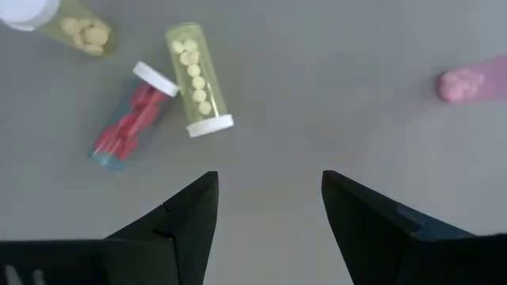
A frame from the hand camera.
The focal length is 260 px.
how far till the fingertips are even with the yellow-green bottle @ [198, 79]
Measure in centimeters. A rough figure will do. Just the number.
6
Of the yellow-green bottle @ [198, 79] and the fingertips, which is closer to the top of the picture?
The yellow-green bottle @ [198, 79]
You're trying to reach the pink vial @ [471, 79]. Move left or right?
right
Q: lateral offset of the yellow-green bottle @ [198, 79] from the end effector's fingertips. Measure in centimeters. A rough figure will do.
4 left
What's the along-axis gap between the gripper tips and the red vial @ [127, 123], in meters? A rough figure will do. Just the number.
0.05
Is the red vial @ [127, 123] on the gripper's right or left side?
left
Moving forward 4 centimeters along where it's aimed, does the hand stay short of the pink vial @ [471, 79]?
Yes
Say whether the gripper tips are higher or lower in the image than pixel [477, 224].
Higher
